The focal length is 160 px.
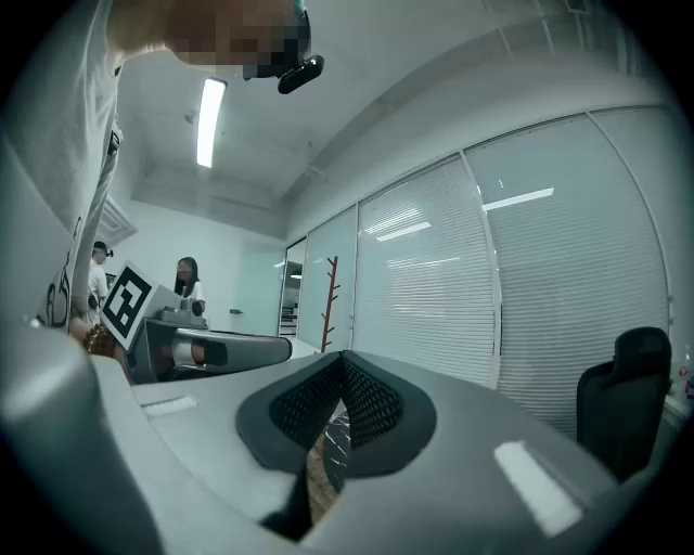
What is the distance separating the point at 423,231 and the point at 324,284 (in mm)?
1431

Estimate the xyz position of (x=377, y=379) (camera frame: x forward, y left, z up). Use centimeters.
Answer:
(7.0, -1.5, -5.1)

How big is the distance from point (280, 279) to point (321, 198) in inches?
76.55

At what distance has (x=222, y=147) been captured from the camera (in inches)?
83.32

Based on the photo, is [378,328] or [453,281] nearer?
[453,281]

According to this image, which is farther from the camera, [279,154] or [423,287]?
[279,154]

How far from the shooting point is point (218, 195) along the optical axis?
2.726 m

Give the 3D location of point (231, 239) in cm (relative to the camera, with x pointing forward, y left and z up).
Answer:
(290.7, 233.6, 71.4)

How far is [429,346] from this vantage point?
1.061 meters

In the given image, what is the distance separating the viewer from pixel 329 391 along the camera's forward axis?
0.085m

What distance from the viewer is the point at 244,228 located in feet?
10.112

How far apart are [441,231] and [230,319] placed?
363.5 centimetres

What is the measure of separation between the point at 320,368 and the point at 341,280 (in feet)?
6.273

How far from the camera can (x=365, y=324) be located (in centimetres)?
155.4

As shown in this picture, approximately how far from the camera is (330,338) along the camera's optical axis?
1.918m

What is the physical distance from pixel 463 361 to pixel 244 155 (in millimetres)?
4179

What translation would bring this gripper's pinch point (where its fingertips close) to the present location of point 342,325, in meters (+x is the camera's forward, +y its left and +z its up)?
(1.703, 0.039, -0.536)

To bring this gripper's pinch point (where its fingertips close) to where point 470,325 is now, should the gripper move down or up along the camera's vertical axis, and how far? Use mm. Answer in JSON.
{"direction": "down", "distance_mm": 285}

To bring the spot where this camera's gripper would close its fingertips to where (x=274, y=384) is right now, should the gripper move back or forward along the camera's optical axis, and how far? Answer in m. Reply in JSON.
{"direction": "back", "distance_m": 0.044}

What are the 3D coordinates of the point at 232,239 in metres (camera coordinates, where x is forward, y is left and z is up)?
(2.920, 2.318, 0.715)

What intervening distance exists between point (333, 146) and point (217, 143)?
2143mm

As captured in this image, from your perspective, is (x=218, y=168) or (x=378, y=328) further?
(x=218, y=168)

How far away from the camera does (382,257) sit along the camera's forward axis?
158.2 cm

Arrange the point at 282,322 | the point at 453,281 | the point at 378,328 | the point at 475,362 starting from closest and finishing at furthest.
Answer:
the point at 475,362 → the point at 453,281 → the point at 378,328 → the point at 282,322

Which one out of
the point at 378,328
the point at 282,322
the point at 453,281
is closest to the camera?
the point at 453,281

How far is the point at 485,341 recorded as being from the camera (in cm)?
79.5

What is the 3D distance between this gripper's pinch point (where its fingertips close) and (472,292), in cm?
117.6
